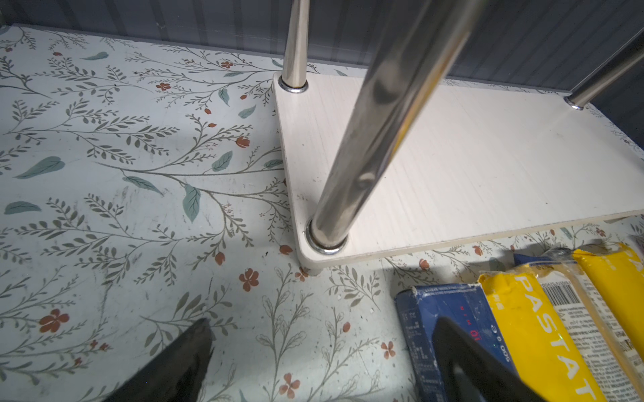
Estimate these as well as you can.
Question: What lateral offset separates the outermost yellow bag at (553, 370) from the gripper's fingertips?
Answer: 18.6 cm to the right

Question: What's the forward offset of the outermost yellow bag at (553, 370) from the fingertips along the tool axis?
Answer: approx. 4.1 cm

Question: Need the vertical delta between the gripper's pointing axis and the outermost yellow bag at (553, 370) in gripper coordinates.
Answer: 10.8 cm down

